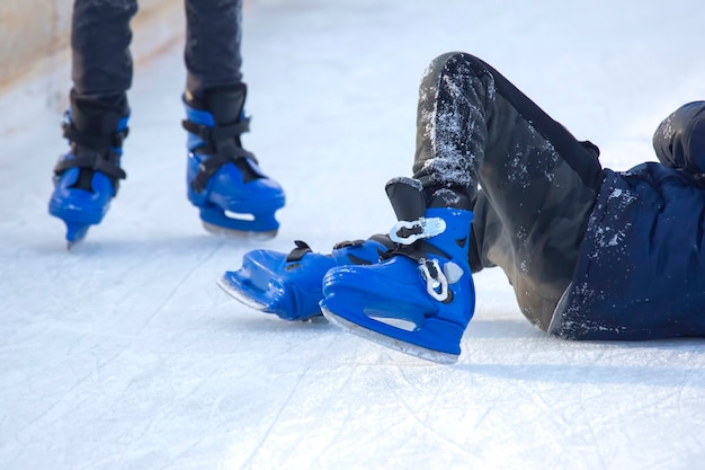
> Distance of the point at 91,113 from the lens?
The camera is 4.09 m from the point at 91,113.
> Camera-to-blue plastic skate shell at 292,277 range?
3.26 m from the camera.
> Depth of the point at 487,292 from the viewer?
It's about 3.69 m away.
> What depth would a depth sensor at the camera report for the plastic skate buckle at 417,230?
Depth: 2.86 m.
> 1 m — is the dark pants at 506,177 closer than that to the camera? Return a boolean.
False
